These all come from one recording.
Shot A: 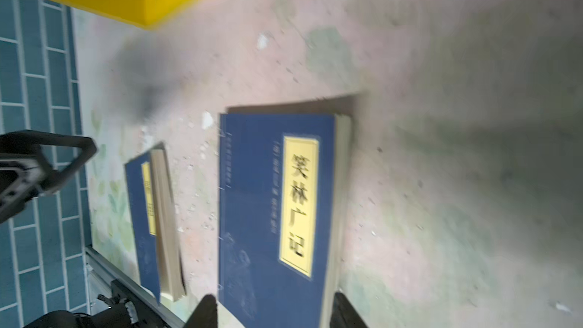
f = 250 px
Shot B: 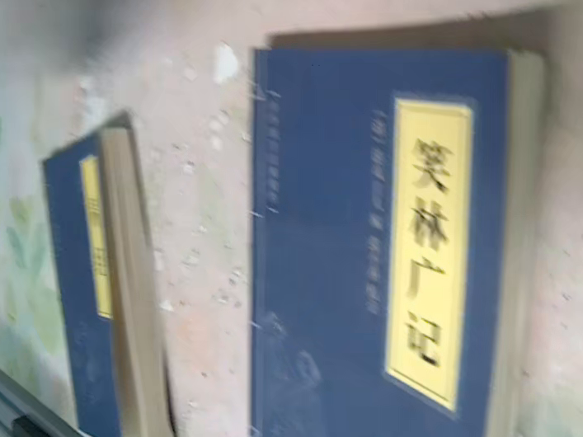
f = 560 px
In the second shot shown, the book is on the left.
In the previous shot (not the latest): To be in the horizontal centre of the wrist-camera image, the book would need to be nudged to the right.
